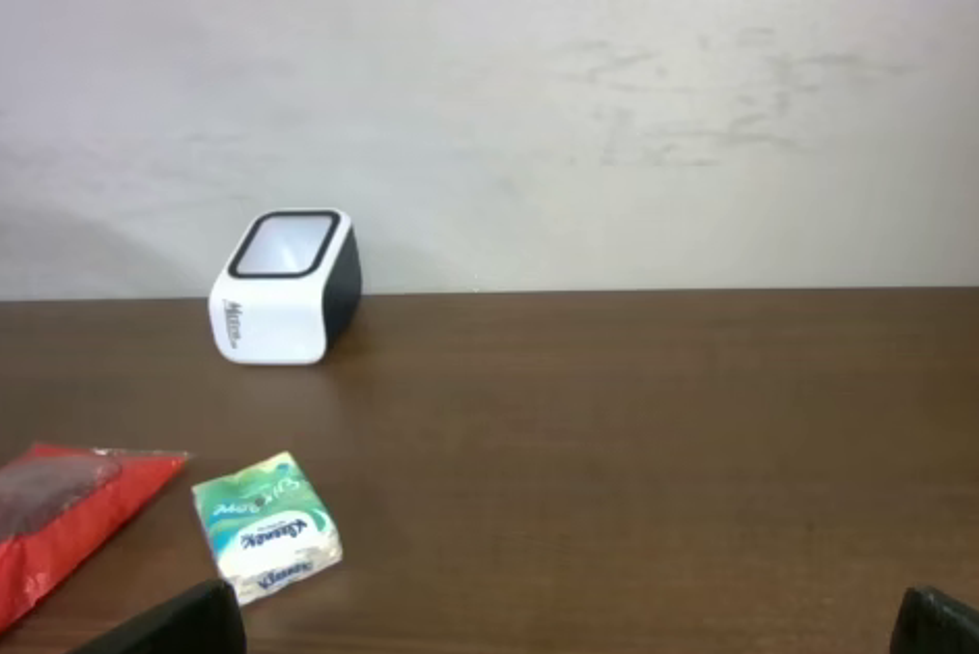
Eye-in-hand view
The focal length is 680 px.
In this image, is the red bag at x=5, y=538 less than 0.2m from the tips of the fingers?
No.

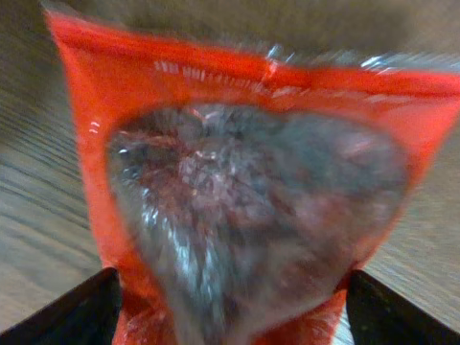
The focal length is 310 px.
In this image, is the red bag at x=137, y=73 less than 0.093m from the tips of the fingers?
Yes.

